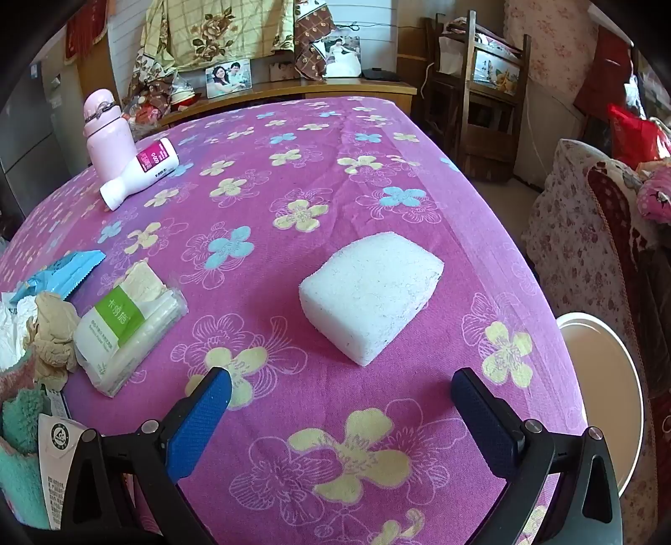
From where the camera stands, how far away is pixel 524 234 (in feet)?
2.428

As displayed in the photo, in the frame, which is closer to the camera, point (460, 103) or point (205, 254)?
point (205, 254)

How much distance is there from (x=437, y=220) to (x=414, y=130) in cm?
24.4

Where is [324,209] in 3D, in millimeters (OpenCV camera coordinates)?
(-10, -67, 189)

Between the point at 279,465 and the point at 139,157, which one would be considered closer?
the point at 279,465

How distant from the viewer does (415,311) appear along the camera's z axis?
11.8 centimetres

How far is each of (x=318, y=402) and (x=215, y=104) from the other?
1.410m

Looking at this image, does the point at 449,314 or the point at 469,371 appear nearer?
the point at 469,371

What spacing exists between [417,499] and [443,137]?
4.660 ft

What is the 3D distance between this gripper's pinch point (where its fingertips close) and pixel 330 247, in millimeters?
77

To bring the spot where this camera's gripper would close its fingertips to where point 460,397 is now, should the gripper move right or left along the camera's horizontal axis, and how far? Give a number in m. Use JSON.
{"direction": "right", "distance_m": 0.052}

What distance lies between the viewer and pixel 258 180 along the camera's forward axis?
22.3 centimetres

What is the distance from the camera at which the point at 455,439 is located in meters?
0.095

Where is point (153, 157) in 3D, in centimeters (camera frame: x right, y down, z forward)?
(-22.5, -17.1, 22.1)

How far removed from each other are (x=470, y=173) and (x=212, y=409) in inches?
54.22

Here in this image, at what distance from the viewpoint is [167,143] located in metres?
0.227

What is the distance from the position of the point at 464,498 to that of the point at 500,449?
0.043m

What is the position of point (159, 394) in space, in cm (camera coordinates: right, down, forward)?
(-9.4, 5.1, 10.6)

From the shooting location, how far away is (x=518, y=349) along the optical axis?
118mm

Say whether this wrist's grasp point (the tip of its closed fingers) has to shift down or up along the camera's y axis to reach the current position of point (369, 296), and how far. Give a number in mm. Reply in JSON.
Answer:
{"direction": "up", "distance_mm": 37}

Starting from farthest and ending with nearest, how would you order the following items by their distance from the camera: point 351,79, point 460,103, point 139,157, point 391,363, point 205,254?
point 351,79
point 460,103
point 139,157
point 205,254
point 391,363

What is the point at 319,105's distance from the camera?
42.0 cm

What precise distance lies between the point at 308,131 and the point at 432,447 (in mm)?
378

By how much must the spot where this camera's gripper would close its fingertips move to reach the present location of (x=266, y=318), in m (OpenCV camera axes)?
(-0.039, -0.026, 0.004)

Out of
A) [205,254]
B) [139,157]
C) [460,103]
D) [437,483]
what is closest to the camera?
[437,483]

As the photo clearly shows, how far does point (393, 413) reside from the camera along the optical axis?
0.104m

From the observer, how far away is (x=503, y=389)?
10.6 cm
